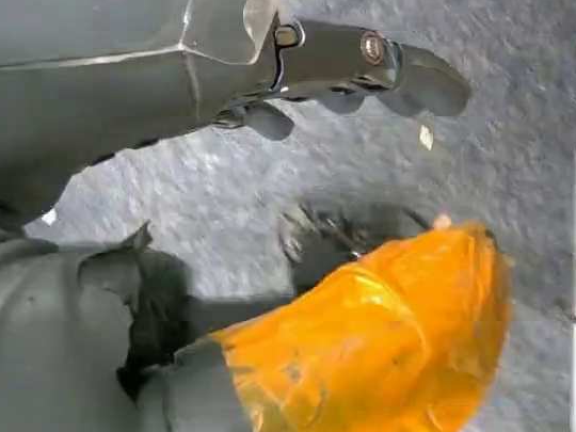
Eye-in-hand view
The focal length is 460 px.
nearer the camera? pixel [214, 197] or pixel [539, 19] Pixel [539, 19].
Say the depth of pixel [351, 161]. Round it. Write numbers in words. Sixty-eight centimetres.
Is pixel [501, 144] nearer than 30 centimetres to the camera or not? No.
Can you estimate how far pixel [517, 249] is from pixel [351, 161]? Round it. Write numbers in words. Twenty-seven centimetres.
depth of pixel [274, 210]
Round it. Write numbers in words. Seventy-five centimetres.
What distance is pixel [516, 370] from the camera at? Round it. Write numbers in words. Sixty-two centimetres.
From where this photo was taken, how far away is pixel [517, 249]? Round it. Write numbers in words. Fifty-nine centimetres.
